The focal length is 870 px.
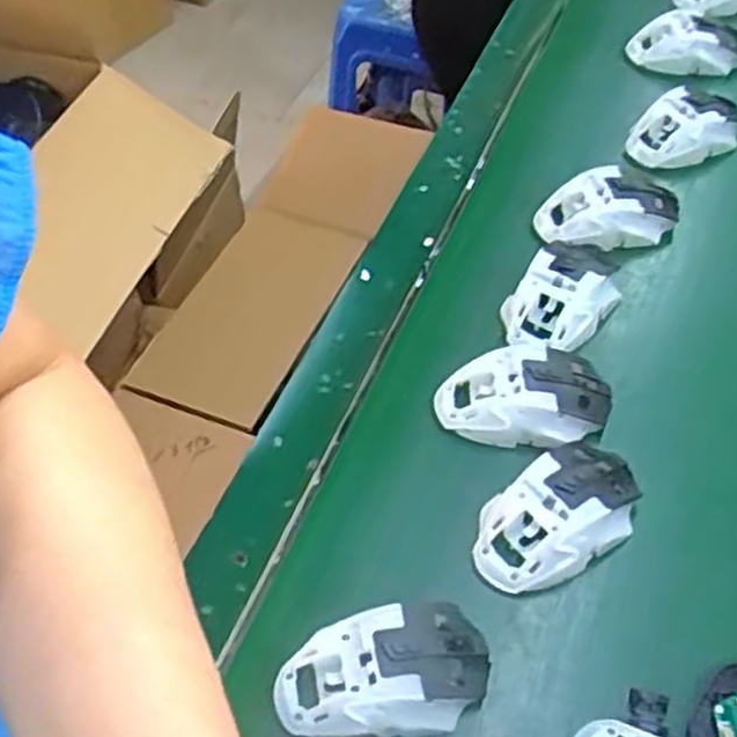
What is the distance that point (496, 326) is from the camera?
64.1 centimetres

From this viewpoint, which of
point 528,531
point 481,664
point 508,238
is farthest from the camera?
point 508,238

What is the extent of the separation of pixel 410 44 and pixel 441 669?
3.679ft

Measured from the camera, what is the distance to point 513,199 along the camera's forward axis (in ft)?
2.357

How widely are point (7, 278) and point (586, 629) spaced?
1.271 feet

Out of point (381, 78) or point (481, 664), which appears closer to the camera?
point (481, 664)

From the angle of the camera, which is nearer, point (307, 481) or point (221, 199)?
point (307, 481)

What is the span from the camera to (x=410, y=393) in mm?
615

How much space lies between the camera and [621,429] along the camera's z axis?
0.641 metres

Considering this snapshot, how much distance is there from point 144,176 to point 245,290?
12.43 inches

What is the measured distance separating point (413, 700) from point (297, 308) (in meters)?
0.863

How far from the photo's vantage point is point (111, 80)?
1043 millimetres

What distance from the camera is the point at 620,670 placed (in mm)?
485

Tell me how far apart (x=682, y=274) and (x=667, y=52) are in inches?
10.26

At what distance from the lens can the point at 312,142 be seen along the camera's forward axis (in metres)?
1.194

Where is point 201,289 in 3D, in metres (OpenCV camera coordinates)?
(-0.253, -0.119, 1.321)

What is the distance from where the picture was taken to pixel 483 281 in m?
0.664

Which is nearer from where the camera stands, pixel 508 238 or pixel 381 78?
pixel 508 238

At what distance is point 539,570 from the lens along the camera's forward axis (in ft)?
1.663

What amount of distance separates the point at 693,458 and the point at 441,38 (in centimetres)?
98.7

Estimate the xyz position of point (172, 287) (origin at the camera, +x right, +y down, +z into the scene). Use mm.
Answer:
(-308, -128, 1375)

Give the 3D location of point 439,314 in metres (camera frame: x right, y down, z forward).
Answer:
(0.053, -0.041, 0.649)

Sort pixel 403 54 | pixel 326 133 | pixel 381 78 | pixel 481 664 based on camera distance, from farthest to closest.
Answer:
pixel 381 78 → pixel 403 54 → pixel 326 133 → pixel 481 664
